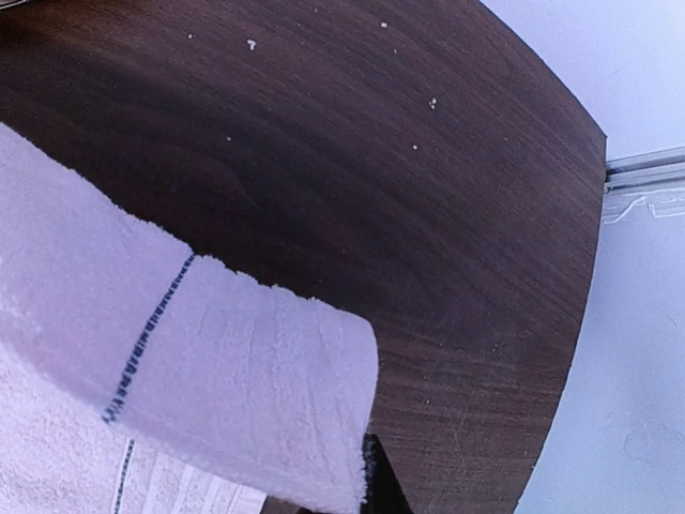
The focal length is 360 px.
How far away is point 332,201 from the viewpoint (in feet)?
0.581

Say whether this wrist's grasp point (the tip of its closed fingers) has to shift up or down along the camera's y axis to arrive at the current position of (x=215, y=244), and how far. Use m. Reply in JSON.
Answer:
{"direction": "up", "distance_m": 0.059}

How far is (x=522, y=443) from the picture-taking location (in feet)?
0.794

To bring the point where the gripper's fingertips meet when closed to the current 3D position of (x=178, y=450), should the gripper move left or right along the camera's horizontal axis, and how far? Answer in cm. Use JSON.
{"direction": "left", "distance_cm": 4.9}

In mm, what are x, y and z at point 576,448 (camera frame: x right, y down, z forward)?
(228, 192, 276)

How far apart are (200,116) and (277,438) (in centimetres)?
13.8

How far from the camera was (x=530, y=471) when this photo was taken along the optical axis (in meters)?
0.249

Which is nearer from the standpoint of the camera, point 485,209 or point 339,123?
point 339,123

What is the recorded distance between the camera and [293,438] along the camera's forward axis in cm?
9.7

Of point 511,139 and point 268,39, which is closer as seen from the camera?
point 268,39

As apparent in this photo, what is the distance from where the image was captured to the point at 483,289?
22.0 cm

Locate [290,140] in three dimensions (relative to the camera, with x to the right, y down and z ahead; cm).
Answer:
(-2.8, -5.5, 16.9)

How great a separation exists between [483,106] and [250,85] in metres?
0.157

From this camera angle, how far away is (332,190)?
0.177 metres

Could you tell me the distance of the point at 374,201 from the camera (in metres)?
0.187

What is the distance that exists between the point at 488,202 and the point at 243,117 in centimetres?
15.8

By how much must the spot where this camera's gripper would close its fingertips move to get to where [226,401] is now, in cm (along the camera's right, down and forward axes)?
(-3.7, -1.2, 0.3)

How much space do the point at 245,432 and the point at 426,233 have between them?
0.145m

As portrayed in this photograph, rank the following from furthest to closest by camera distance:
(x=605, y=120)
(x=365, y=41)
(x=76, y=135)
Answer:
(x=605, y=120) > (x=365, y=41) > (x=76, y=135)

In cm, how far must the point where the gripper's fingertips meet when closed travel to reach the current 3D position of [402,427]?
11.5

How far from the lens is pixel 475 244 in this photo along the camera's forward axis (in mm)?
217

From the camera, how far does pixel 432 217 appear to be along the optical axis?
203mm

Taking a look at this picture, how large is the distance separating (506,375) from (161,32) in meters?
0.297

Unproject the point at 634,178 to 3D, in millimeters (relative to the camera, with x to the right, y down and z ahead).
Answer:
(323, -86, 314)

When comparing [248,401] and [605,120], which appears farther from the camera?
[605,120]

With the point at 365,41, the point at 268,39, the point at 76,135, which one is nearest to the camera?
the point at 76,135

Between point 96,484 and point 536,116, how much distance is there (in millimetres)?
377
